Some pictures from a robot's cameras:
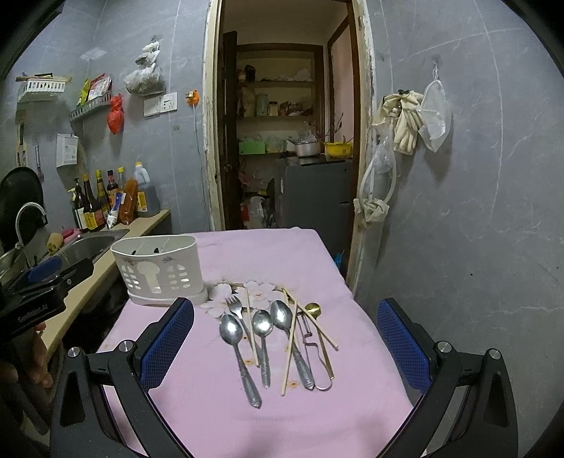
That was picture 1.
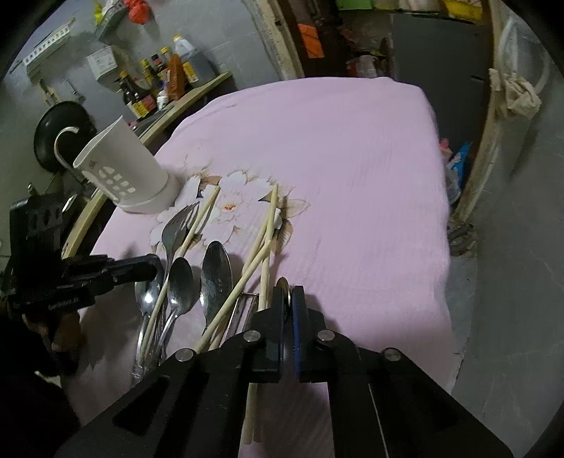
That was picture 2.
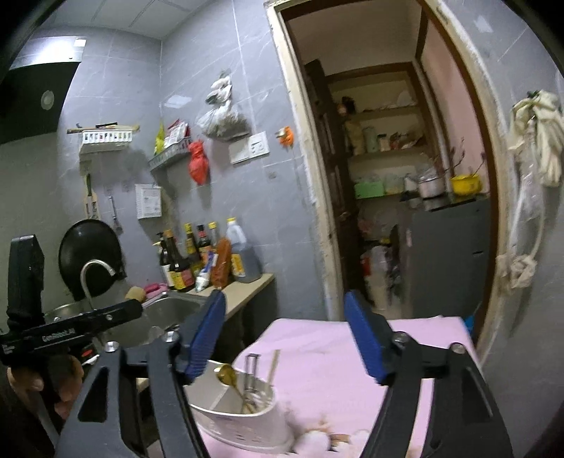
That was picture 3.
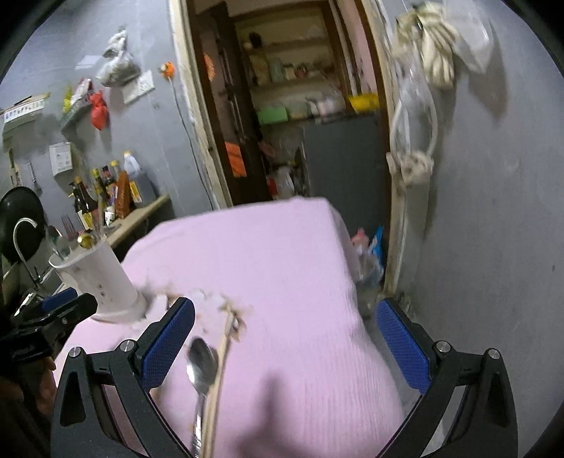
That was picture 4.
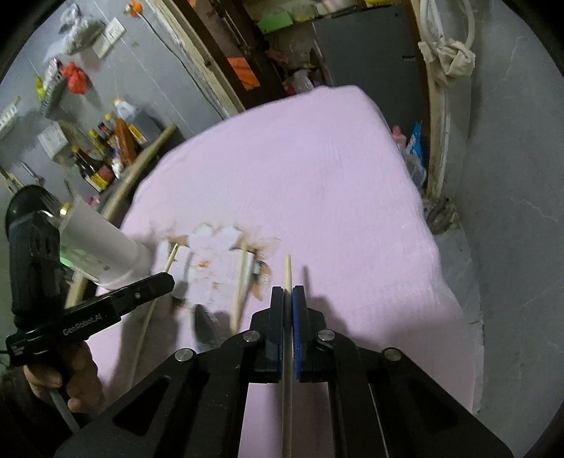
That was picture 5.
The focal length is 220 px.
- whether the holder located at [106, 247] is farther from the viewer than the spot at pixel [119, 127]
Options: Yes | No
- No
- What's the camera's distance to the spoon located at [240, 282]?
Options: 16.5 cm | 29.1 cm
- 16.5 cm
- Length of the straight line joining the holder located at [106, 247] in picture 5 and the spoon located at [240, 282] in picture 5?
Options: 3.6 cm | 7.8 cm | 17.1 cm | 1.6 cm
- 17.1 cm
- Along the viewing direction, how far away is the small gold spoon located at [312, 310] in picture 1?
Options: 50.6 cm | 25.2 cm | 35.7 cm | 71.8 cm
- 35.7 cm
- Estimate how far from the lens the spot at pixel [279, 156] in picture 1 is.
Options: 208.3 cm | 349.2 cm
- 208.3 cm
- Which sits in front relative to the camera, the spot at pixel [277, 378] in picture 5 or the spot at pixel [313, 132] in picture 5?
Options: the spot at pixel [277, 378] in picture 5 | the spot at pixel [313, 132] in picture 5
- the spot at pixel [277, 378] in picture 5
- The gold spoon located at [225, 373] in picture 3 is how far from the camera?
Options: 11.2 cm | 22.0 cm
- 22.0 cm
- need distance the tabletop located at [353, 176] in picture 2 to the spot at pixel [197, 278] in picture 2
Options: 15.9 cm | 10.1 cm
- 15.9 cm
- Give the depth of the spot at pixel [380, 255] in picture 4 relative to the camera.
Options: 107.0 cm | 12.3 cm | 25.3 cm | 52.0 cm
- 107.0 cm
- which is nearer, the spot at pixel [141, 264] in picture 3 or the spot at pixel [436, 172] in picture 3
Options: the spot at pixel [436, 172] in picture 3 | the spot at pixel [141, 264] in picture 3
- the spot at pixel [141, 264] in picture 3
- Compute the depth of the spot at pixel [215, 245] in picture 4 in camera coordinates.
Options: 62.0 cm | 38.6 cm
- 38.6 cm
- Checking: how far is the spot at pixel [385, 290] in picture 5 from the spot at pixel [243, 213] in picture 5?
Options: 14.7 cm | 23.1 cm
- 14.7 cm
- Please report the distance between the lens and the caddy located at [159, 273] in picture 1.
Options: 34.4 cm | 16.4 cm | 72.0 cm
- 34.4 cm
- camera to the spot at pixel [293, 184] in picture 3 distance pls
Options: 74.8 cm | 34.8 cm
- 74.8 cm
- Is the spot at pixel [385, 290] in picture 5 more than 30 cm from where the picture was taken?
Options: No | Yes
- No
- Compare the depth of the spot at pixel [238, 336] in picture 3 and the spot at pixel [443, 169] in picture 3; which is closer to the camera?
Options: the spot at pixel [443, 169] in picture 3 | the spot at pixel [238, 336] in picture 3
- the spot at pixel [238, 336] in picture 3
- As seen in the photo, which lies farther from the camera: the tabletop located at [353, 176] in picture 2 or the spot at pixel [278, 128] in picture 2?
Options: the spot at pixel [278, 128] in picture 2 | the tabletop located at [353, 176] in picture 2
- the spot at pixel [278, 128] in picture 2
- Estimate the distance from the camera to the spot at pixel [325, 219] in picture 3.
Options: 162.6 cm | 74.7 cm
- 74.7 cm
